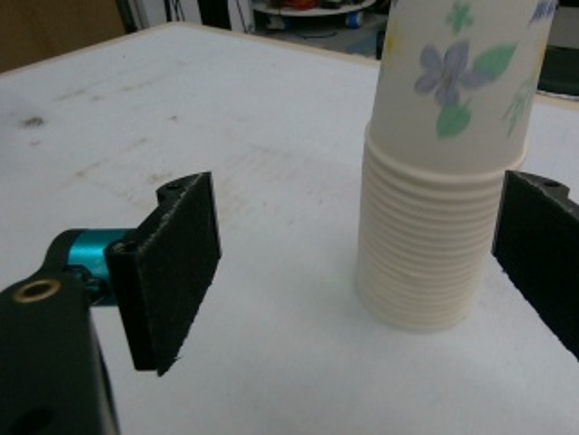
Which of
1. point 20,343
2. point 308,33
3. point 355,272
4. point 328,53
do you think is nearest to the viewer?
point 20,343

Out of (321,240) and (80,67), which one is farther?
(80,67)

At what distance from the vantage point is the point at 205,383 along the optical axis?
20.9cm

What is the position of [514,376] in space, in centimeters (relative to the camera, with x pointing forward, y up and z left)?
(19.3, -8.2, -11.7)

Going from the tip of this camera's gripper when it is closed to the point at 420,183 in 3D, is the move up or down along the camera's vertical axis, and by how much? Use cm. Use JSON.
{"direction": "up", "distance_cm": 2.0}

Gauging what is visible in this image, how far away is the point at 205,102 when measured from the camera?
0.47 m

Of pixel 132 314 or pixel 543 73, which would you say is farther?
pixel 543 73

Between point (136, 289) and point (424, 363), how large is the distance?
0.18 meters

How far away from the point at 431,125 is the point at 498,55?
1.24 inches

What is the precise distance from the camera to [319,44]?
261.6 centimetres

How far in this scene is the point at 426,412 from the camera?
18.5cm

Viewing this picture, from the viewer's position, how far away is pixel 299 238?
0.28 meters

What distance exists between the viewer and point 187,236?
0.09 metres

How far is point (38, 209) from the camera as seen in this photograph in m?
0.34

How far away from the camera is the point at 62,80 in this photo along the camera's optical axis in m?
0.55

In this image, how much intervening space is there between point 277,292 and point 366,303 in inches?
2.21

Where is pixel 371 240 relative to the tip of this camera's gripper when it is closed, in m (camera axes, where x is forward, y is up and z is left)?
(0.087, -0.005, -0.023)

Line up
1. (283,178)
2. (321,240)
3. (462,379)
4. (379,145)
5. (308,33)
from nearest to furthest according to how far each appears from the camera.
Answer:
(379,145), (462,379), (321,240), (283,178), (308,33)

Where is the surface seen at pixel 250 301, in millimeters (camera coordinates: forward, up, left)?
(246, -52, 23)

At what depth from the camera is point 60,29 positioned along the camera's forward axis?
1.78 metres

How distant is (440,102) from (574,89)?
1.08 metres

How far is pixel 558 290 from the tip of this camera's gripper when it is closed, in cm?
5.1

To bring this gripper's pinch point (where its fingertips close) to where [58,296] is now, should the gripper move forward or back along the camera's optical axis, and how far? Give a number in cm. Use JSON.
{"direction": "back", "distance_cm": 4.3}

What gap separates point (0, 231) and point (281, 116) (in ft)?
0.88

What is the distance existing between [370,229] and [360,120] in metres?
0.24

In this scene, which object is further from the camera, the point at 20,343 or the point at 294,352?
the point at 294,352

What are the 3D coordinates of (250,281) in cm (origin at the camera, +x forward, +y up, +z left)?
(25.8, -4.1, 2.4)
